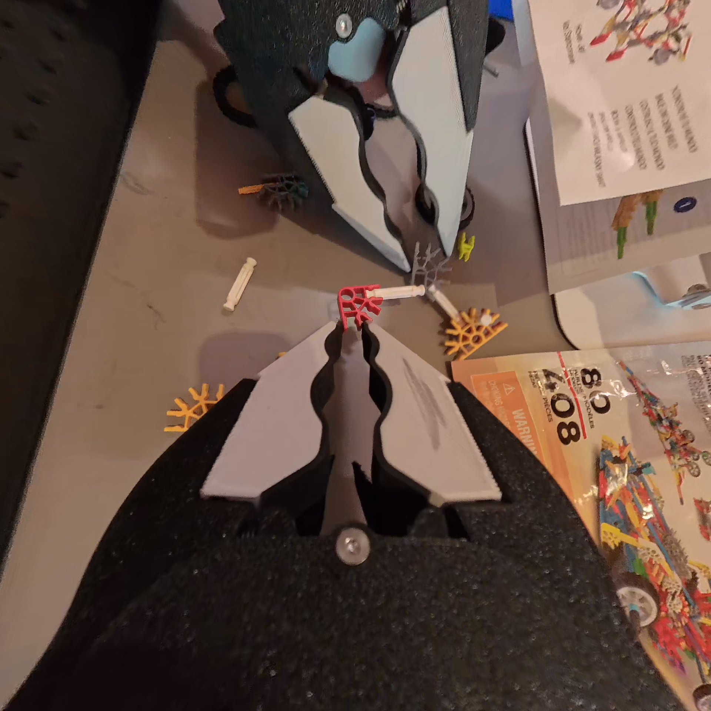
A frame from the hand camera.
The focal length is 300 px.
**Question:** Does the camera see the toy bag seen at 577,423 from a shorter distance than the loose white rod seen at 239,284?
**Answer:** No

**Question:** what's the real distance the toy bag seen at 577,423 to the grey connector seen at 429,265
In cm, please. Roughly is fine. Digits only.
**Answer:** 14

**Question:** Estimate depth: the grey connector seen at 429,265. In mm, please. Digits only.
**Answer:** 201

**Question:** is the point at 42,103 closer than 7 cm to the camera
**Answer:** No

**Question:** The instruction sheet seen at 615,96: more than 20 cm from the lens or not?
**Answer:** No

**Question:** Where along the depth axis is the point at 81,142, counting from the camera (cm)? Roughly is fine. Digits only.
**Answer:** 15

